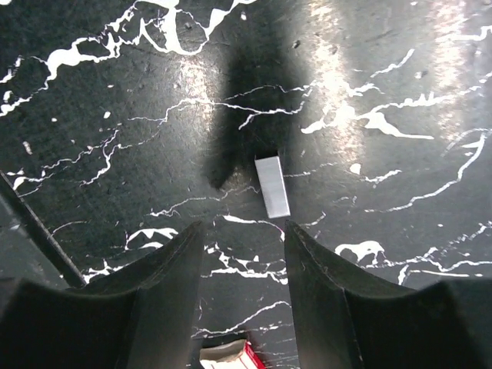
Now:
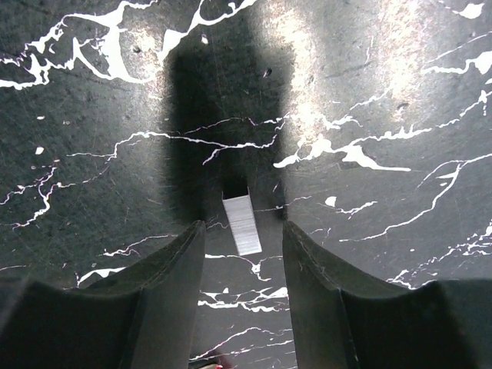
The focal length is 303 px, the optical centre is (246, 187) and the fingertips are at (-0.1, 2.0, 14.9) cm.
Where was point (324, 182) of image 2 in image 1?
[349, 149]
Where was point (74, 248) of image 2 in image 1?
[127, 207]
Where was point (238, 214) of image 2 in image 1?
[269, 176]
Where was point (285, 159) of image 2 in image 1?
[312, 125]
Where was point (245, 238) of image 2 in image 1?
[275, 202]
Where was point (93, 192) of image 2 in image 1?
[146, 153]
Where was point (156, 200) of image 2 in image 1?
[198, 162]
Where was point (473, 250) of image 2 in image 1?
out of view
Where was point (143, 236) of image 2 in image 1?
[184, 197]
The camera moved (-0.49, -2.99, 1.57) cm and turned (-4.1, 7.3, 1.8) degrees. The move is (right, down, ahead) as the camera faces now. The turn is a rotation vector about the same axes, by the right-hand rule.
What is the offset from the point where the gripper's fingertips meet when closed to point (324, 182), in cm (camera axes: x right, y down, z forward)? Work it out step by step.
Same point in image 1: (349, 149)
Lens distortion: small
Corrected for the turn = (349, 149) rotated by (4.1, -7.3, -1.8) degrees = (307, 126)
Shift in y = 126 − 182 = -56 px
Pixels from centre = 126 − 187 = -61 px
Depth = (focal length × move down − pixels from centre × move ahead) ÷ shift = (303 × (-2.99) − (-61) × 1.57) ÷ (-56) = (-905.97 − (-95.77)) ÷ (-56) = -810.2 ÷ (-56) = 14.5 cm
Right of the camera = (x − centre x) × depth ÷ focal length = (324 − 246) × 14.5 ÷ 303 = 3.7 cm
Down from the camera = (y − centre y) × depth ÷ focal length = (182 − 187) × 14.5 ÷ 303 = -0.2 cm
From the fingertips = (right, down, depth) − fingertips = (3.7, -0.2, 14.5) − (-0.1, 2.0, 14.9) = (3.8, -2.2, -0.4) cm
Would the fingertips close on that exact spot? maybe
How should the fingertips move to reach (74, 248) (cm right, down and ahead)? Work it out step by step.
Same point in image 1: (127, 207)
Lens distortion: small
Corrected for the turn = (127, 207) rotated by (4.1, -7.3, -1.8) degrees = (81, 190)
Shift in y = 190 − 248 = -58 px
Pixels from centre = 190 − 187 = 3 px
Depth = (focal length × move down − pixels from centre × move ahead) ÷ shift = (303 × (-2.99) − 3 × 1.57) ÷ (-58) = (-905.97 − 4.71) ÷ (-58) = -910.68 ÷ (-58) = 15.7 cm
Right of the camera = (x − centre x) × depth ÷ focal length = (74 − 246) × 15.7 ÷ 303 = -8.9 cm
Down from the camera = (y − centre y) × depth ÷ focal length = (248 − 187) × 15.7 ÷ 303 = 3.2 cm
From the fingertips = (right, down, depth) − fingertips = (-8.9, 3.2, 15.7) − (-0.1, 2.0, 14.9) = (-8.8, 1.2, 0.8) cm
Would the fingertips close on that exact spot? no
